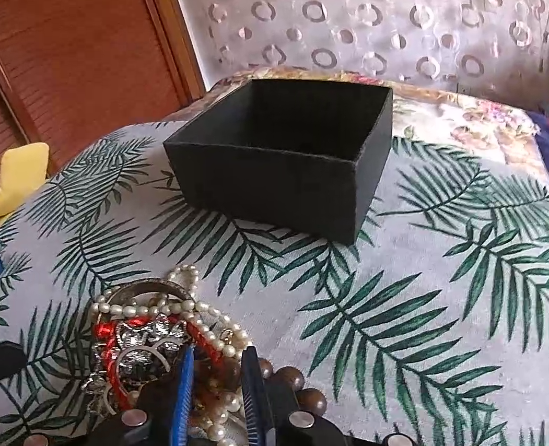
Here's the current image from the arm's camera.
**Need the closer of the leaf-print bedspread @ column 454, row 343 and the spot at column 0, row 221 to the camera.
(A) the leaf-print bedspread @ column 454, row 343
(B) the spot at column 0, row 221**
A

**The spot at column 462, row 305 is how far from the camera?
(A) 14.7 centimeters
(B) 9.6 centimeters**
A

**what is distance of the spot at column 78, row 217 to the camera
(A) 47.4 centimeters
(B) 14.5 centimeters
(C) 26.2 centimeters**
C

